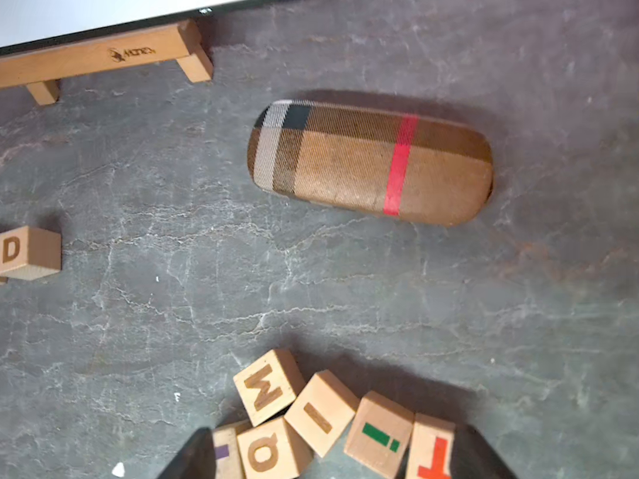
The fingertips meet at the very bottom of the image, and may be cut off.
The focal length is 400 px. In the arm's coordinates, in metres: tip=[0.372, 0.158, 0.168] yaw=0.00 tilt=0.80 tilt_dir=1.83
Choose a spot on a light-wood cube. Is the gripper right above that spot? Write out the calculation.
Light-wood cube: at (385, 421)
Spot straight below the gripper: (391, 403)
Gap right in the picture ≈ -0.003 m
Gap up in the picture ≈ -0.008 m
Picture right, in the arm's axes = (cos(yaw), sin(yaw)) = (cos(0.00), sin(0.00)) = (1.000, 0.000)
Picture up, in the arm's axes = (-sin(yaw), cos(yaw)) = (0.000, 1.000)
Move = gap right × picture right + gap up × picture up = -0.003 × (1.000, 0.000) + (-0.008) × (0.000, 1.000) = (-0.003, -0.008) m
New position = tip + move = (0.372, 0.158) + (-0.003, -0.008) = (0.369, 0.150) m
Length of the move = √((-0.003)² + (-0.008)²) = 0.009 m
Lined up (within 0.02 m)? 0.009 < 0.02, so yes
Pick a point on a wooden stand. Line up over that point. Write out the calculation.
Wooden stand: at (170, 42)
Spot straight below the gripper: (391, 403)
Gap right in the picture ≈ -0.144 m
Gap up in the picture ≈ 0.220 m
Picture right, in the arm's axes = (cos(yaw), sin(yaw)) = (cos(0.00), sin(0.00)) = (1.000, 0.000)
Picture up, in the arm's axes = (-sin(yaw), cos(yaw)) = (0.000, 1.000)
Move = gap right × picture right + gap up × picture up = -0.144 × (1.000, 0.000) + 0.220 × (0.000, 1.000) = (-0.144, 0.220) m
New position = tip + move = (0.372, 0.158) + (-0.144, 0.220) = (0.228, 0.378) m
Length of the move = √((-0.144)² + 0.220²) = 0.263 m
Lined up to begin with (within 0.02 m)? 0.263 ≥ 0.02, so no
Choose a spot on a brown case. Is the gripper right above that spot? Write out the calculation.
Brown case: at (408, 167)
Spot straight below the gripper: (391, 403)
Gap right in the picture ≈ 0.016 m
Gap up in the picture ≈ 0.124 m
Picture right, in the arm's axes = (cos(yaw), sin(yaw)) = (cos(0.00), sin(0.00)) = (1.000, 0.000)
Picture up, in the arm's axes = (-sin(yaw), cos(yaw)) = (0.000, 1.000)
Move = gap right × picture right + gap up × picture up = 0.016 × (1.000, 0.000) + 0.124 × (0.000, 1.000) = (0.016, 0.124) m
New position = tip + move = (0.372, 0.158) + (0.016, 0.124) = (0.388, 0.282) m
Length of the move = √(0.016² + 0.124²) = 0.125 m
Lined up (within 0.02 m)? 0.125 ≥ 0.02, so no
